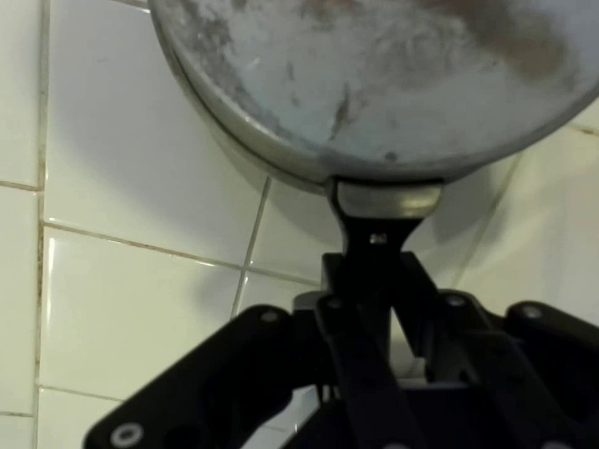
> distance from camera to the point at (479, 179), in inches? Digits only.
8.8
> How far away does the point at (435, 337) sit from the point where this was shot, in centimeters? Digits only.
12.9
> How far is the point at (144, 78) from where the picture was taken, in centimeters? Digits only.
19.7
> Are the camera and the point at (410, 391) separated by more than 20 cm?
no
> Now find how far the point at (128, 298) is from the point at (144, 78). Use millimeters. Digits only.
118
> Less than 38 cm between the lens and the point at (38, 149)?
yes
